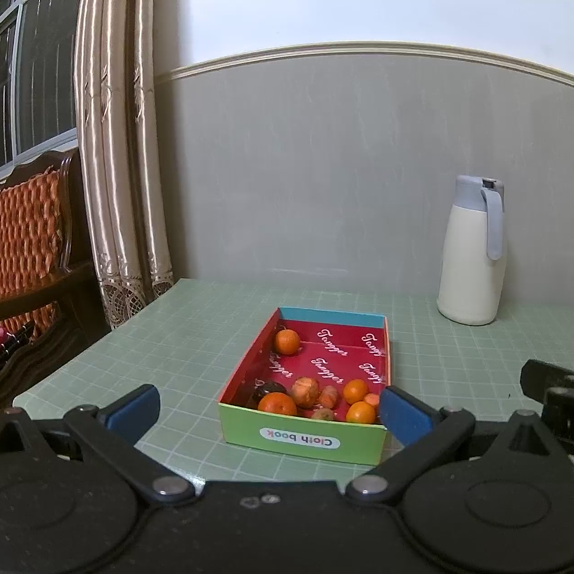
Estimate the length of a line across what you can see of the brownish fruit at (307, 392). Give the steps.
Actual size ≈ 3.2 cm
Opposite edges: (292, 385), (317, 398)
Apparent size = sqrt((317 - 292)^2 + (398 - 385)^2) = 28 px
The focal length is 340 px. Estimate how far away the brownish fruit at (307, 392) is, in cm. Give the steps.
Distance = focal length * actual size / apparent size = 340 * 3.2 / 28 = 38.9 cm
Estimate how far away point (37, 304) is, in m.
0.64
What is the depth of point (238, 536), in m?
0.05
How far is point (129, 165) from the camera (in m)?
0.69
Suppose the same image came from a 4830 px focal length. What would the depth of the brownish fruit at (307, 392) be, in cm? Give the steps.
Distance = focal length * actual size / apparent size = 4830 * 3.2 / 28 = 552.0 cm
